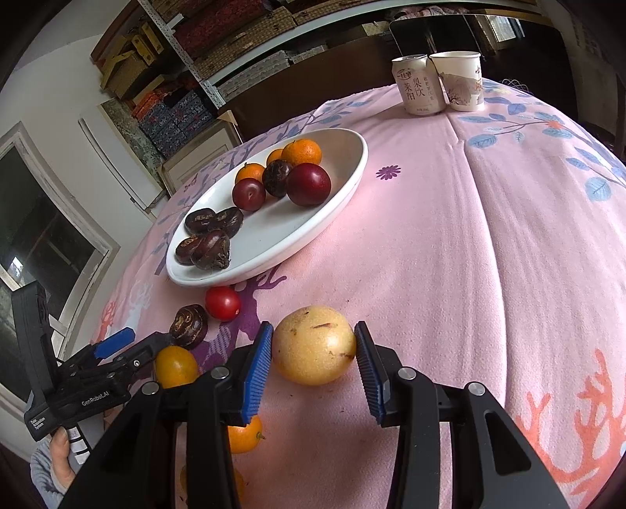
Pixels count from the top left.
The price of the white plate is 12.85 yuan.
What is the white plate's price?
12.85 yuan
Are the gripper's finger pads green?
No, the gripper's finger pads are blue.
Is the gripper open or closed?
Open
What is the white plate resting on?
The pink tablecloth
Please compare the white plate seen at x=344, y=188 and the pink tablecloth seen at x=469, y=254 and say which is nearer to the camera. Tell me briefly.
The pink tablecloth is nearer.
